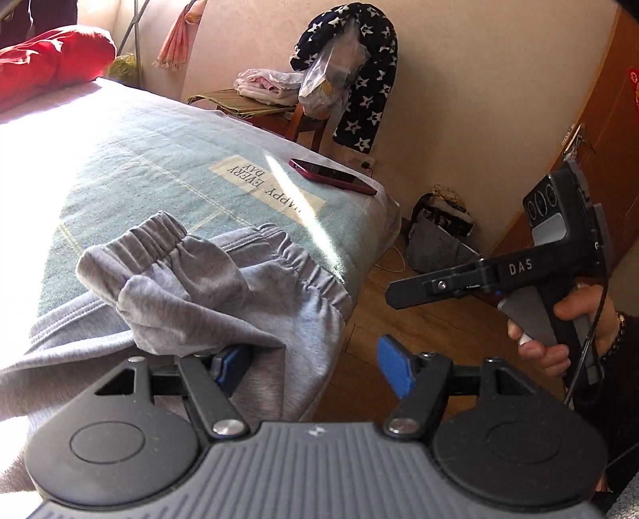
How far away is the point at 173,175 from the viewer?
0.299m

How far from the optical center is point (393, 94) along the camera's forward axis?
1098 millimetres

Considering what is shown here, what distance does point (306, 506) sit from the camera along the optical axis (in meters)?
0.037

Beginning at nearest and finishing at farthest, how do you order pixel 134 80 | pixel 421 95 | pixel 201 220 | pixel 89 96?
pixel 201 220 < pixel 89 96 < pixel 421 95 < pixel 134 80

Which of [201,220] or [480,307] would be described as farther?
[480,307]

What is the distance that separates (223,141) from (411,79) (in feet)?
3.361

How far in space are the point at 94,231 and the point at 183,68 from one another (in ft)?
5.955

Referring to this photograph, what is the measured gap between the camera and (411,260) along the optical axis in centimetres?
143.3

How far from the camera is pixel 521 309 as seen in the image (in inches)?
6.51

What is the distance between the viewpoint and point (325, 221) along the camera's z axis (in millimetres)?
338

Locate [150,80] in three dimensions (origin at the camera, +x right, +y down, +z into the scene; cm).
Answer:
(-114.9, -130.6, 150.5)

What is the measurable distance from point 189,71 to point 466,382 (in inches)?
76.67

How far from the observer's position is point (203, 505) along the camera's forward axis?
0.036 metres

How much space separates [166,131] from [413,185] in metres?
1.133

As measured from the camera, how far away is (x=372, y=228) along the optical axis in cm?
37.9

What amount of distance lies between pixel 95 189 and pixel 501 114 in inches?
53.43

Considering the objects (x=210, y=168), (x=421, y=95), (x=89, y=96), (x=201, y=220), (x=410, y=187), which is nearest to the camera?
(x=201, y=220)

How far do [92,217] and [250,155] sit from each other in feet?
0.829

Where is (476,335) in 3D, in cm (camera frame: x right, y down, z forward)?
(72.2, 29.7, 119.8)

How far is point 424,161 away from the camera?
1203mm

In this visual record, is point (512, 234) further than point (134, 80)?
No

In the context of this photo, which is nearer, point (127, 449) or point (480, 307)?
point (127, 449)

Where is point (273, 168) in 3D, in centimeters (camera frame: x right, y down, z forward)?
(-6.1, -14.1, 39.4)
